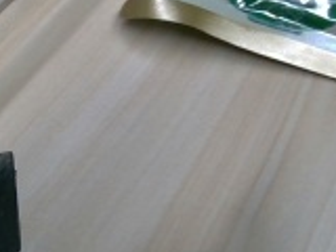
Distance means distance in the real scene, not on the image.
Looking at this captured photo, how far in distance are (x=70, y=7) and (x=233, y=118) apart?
3.20 inches

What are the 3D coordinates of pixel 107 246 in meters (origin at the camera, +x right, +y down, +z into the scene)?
(-0.019, 0.038, 0.141)

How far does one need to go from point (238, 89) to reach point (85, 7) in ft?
0.234

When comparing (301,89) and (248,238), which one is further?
(301,89)

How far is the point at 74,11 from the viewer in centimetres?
18.7

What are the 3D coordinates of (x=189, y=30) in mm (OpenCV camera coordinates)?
(9, -38, 186)

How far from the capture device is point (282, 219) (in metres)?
0.150

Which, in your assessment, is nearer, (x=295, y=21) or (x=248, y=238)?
(x=248, y=238)

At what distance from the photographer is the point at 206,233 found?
0.146 m

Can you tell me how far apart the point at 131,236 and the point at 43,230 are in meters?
0.028

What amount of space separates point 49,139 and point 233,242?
72 millimetres

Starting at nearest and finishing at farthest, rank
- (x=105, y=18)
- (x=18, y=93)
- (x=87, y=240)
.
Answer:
(x=87, y=240), (x=18, y=93), (x=105, y=18)

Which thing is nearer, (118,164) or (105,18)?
(118,164)

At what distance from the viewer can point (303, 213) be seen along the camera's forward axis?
152 mm

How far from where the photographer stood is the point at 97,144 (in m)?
0.159

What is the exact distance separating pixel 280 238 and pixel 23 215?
83 mm

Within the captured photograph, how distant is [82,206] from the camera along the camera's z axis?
0.147m

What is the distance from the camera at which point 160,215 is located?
0.485 ft

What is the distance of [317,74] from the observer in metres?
0.180

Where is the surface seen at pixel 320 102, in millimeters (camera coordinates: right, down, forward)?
(57, -9, 173)

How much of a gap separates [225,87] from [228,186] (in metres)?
0.040

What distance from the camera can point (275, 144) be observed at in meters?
0.164

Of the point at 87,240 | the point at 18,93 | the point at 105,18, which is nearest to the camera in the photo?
the point at 87,240
